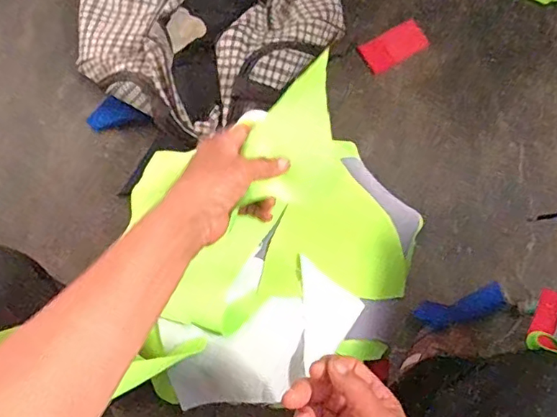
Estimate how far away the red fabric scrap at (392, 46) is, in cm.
107.7
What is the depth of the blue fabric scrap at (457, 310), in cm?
86.3
